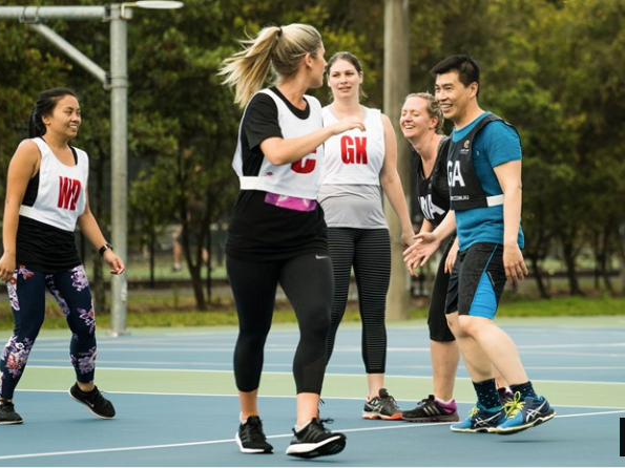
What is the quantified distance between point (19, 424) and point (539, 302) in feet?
98.4

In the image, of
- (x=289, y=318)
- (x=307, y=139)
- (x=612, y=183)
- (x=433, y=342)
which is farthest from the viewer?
(x=612, y=183)

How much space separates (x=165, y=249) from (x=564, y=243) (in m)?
8.68

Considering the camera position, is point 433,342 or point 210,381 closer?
point 433,342

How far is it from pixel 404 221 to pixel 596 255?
35.4 m

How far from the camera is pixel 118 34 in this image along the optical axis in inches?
1082

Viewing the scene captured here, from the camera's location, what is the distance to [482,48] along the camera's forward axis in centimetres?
4284

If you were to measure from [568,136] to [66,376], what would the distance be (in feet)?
85.2

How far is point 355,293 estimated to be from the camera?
144ft

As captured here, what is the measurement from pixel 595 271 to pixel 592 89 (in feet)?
28.5

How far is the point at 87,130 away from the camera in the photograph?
3327 cm

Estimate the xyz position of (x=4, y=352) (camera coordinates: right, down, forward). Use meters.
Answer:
(-1.90, 0.73, 13.34)

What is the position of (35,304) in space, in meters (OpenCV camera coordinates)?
(-1.70, 0.43, 13.20)

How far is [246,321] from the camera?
10901mm

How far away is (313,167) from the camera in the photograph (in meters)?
10.8

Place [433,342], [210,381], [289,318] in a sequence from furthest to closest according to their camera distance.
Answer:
1. [289,318]
2. [210,381]
3. [433,342]

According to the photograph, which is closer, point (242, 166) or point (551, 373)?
point (242, 166)

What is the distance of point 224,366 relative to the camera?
19.7 m

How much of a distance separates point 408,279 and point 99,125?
5389 mm

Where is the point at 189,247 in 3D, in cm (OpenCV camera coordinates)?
(-237, 25, 4157)

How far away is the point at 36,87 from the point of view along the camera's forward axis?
31.5 m

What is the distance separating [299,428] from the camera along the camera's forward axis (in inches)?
407
